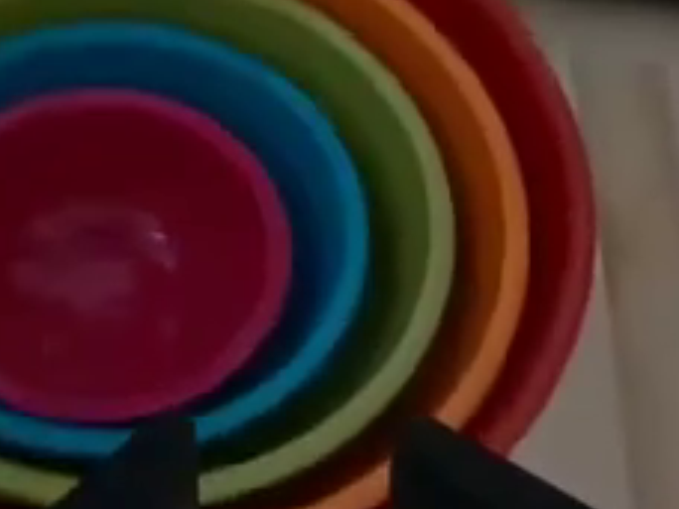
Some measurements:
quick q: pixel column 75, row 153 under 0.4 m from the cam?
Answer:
yes
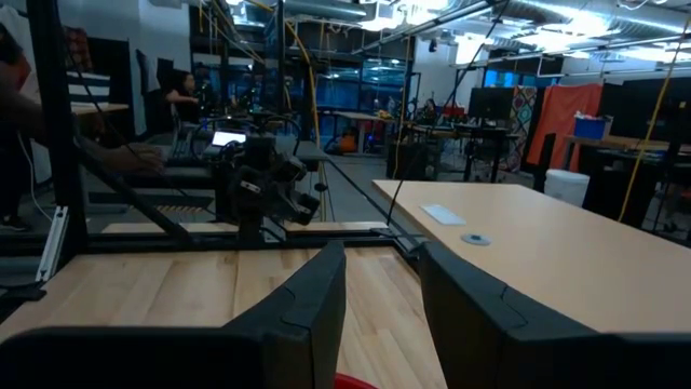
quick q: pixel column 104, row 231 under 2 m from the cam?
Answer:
yes
